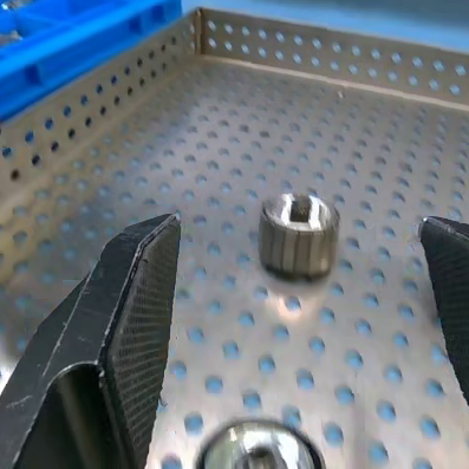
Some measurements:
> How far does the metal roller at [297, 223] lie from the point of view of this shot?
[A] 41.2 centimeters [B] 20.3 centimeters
B
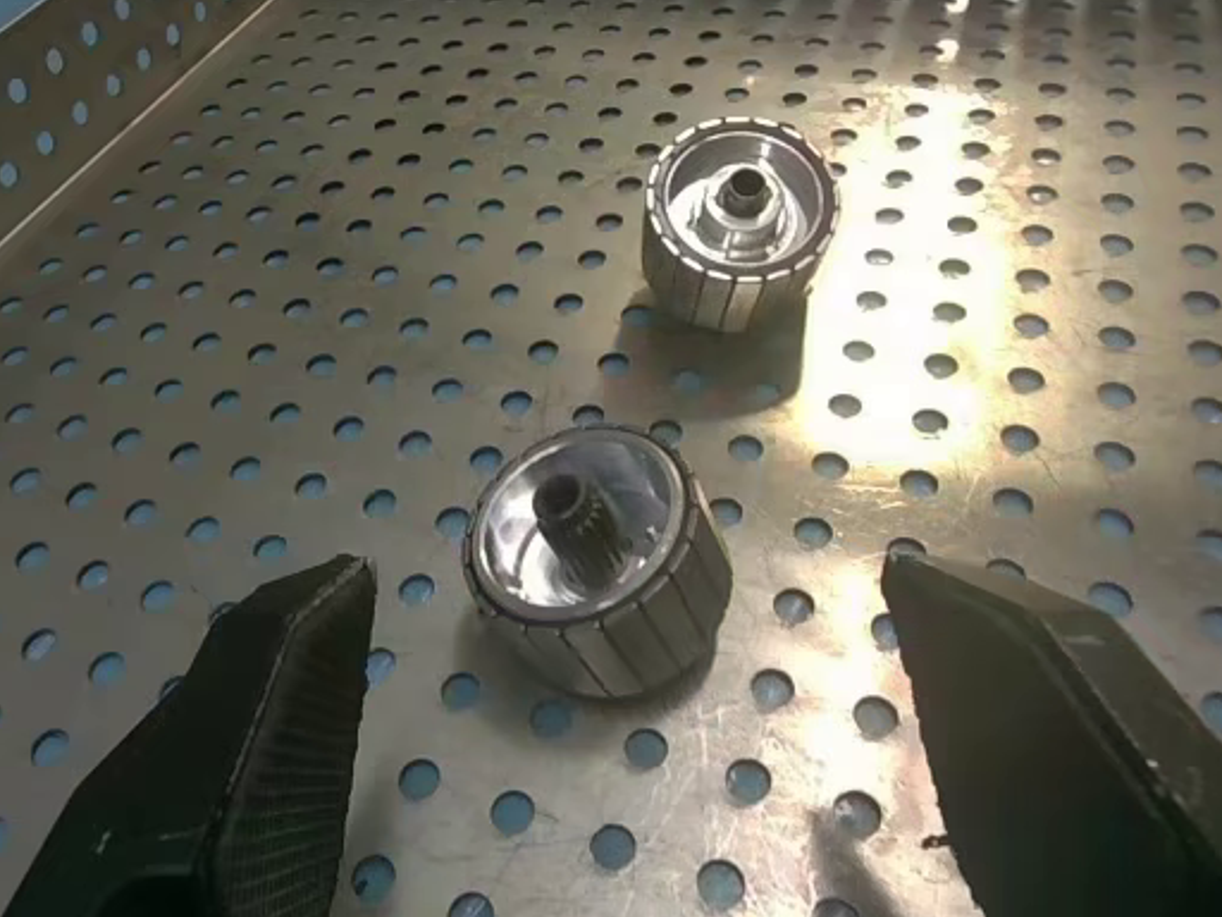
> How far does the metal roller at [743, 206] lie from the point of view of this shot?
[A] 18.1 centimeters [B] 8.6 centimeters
A
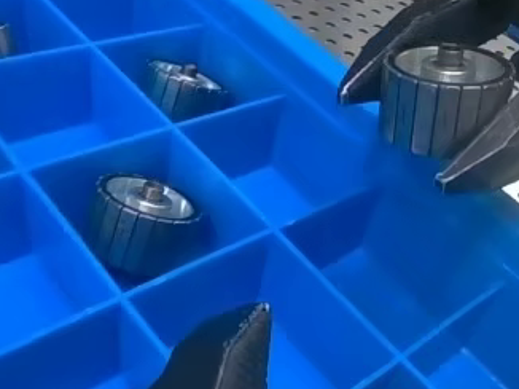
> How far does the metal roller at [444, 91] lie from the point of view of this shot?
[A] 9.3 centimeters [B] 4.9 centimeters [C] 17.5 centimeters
C
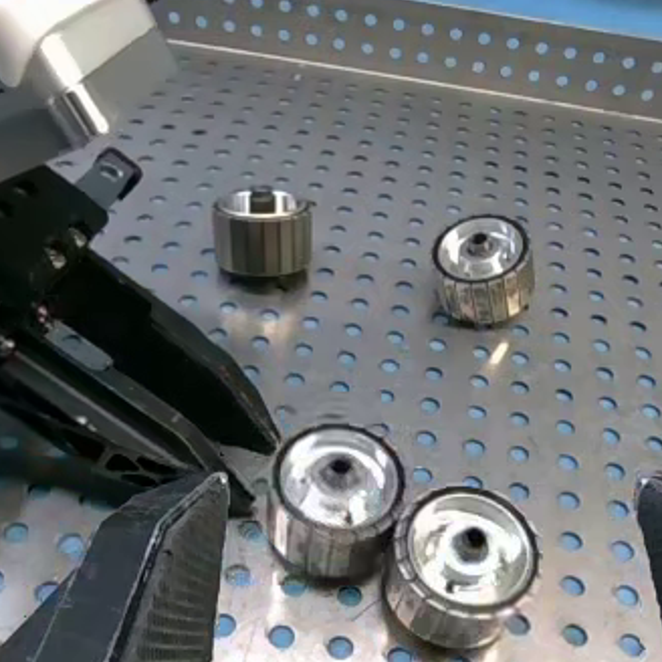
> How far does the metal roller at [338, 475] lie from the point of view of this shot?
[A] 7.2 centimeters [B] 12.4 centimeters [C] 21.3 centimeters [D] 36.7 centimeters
C
